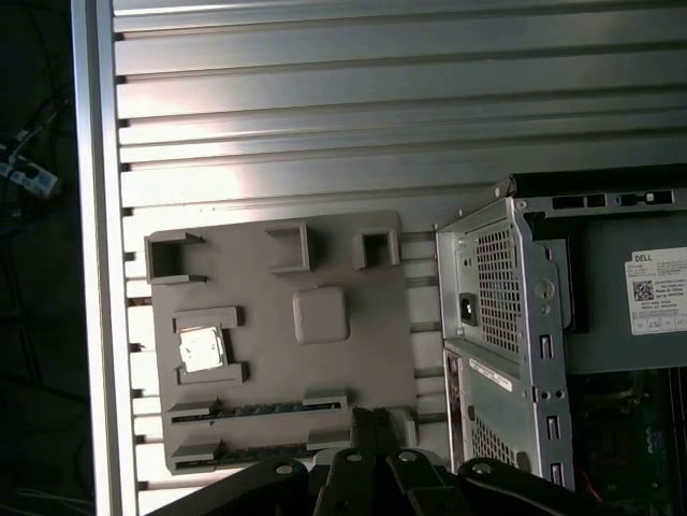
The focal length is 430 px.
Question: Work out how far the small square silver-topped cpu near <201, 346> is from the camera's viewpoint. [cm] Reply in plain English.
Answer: Looks like 34.7 centimetres.

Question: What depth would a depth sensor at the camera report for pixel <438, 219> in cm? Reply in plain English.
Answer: Somewhere near 37.1 centimetres.

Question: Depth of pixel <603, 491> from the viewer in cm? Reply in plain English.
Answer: It's roughly 35.0 centimetres from the lens.

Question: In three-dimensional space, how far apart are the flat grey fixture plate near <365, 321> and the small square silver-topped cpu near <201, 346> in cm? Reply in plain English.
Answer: approx 13.8 centimetres

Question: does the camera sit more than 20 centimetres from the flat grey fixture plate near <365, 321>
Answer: Yes.

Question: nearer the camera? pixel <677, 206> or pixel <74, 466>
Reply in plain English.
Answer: Pixel <677, 206> is closest.

